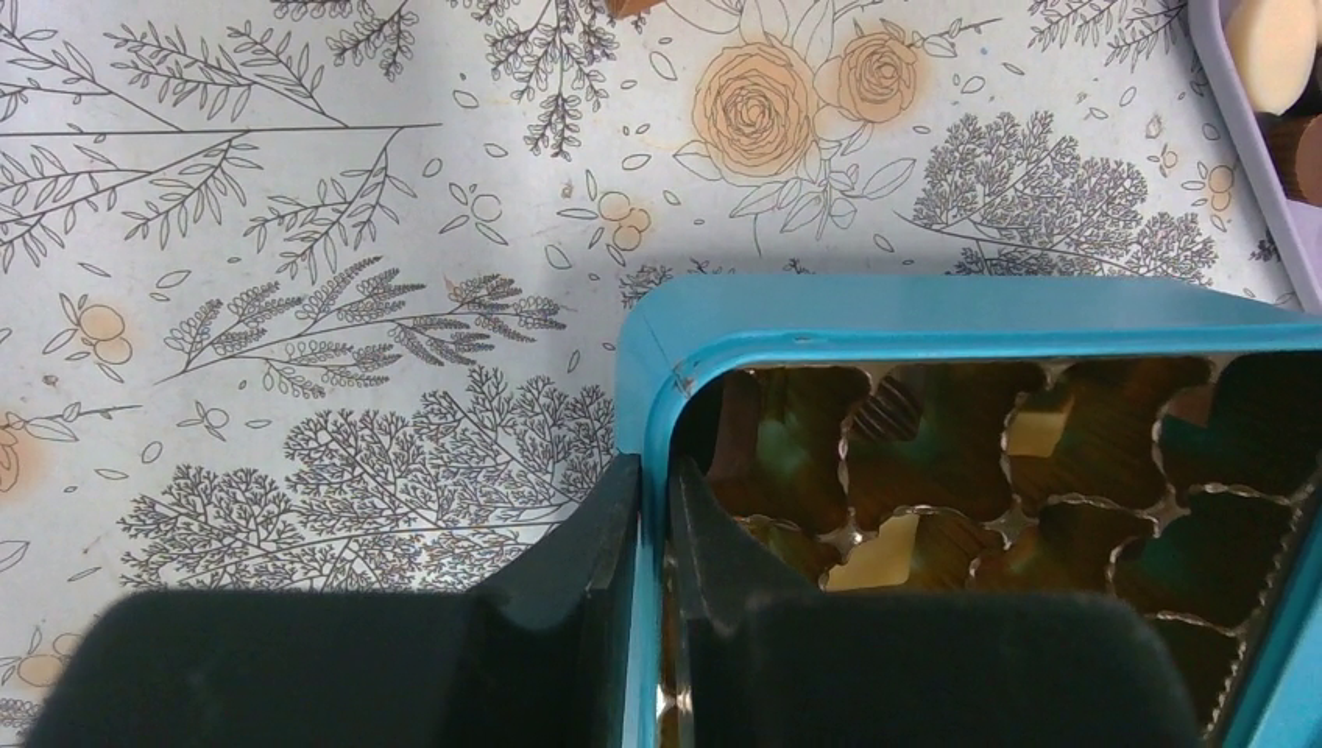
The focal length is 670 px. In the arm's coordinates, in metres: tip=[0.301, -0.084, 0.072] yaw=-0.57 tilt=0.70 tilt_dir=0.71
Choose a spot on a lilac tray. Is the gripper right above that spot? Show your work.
Lilac tray: at (1291, 217)
Where the gripper would land: (654, 465)
Gap right in the picture ≈ 0.252 m
Gap up in the picture ≈ 0.058 m
Picture right, in the arm's axes = (cos(yaw), sin(yaw)) = (cos(-0.57), sin(-0.57)) = (0.842, -0.540)
Picture up, in the arm's axes = (-sin(yaw), cos(yaw)) = (0.540, 0.842)
Move = gap right × picture right + gap up × picture up = 0.252 × (0.842, -0.540) + 0.058 × (0.540, 0.842) = (0.244, -0.087) m
New position = tip + move = (0.301, -0.084) + (0.244, -0.087) = (0.545, -0.171) m
Distance to move = √(0.244² + (-0.087)²) = 0.259 m
Lined up (within 0.02 m)? 0.259 ≥ 0.02, so no
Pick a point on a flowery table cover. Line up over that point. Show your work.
Flowery table cover: at (356, 201)
Where the gripper would land: (654, 465)
Gap right in the picture ≈ -0.069 m
Gap up in the picture ≈ 0.059 m
Picture right, in the arm's axes = (cos(yaw), sin(yaw)) = (cos(-0.57), sin(-0.57)) = (0.842, -0.540)
Picture up, in the arm's axes = (-sin(yaw), cos(yaw)) = (0.540, 0.842)
Move = gap right × picture right + gap up × picture up = -0.069 × (0.842, -0.540) + 0.059 × (0.540, 0.842) = (-0.026, 0.087) m
New position = tip + move = (0.301, -0.084) + (-0.026, 0.087) = (0.275, 0.003) m
Distance to move = √((-0.026)² + 0.087²) = 0.091 m
Already lined up (within 0.02 m)? 0.091 ≥ 0.02, so no
